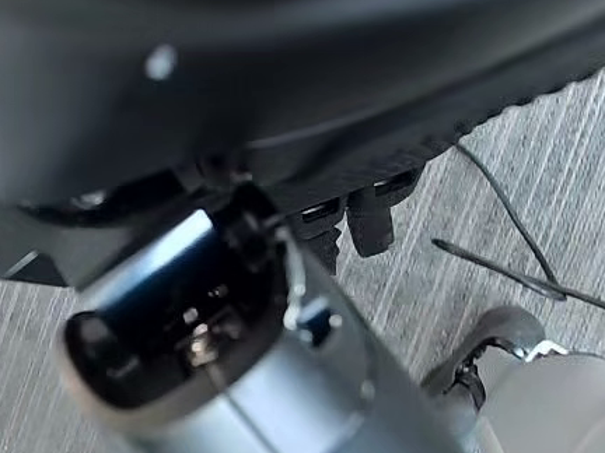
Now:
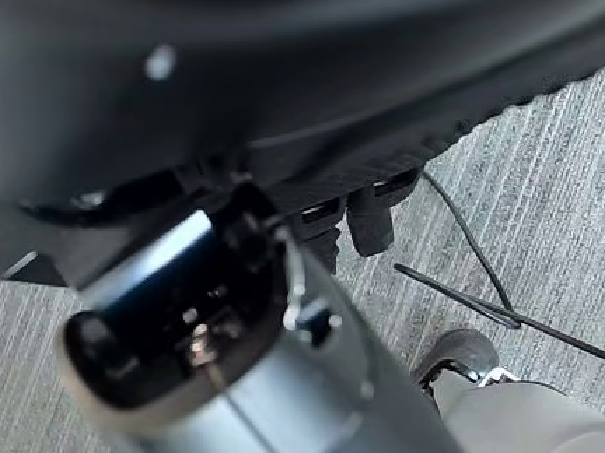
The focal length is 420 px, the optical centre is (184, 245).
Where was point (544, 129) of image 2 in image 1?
[589, 100]
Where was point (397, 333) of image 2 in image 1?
[437, 312]
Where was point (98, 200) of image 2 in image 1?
on the gripper
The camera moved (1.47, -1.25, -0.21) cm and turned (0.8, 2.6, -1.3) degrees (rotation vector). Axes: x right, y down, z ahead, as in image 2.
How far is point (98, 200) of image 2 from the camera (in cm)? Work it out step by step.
In image 1: it moves with the camera, so can't triangulate
Depth ≈ 7.6 cm
